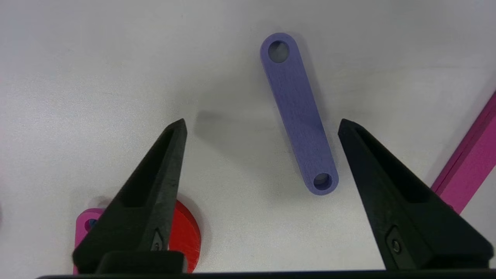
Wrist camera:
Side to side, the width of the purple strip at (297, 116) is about 1.8 cm.
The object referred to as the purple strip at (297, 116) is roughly 8.7 cm long.
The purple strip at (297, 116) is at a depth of 12.6 cm.
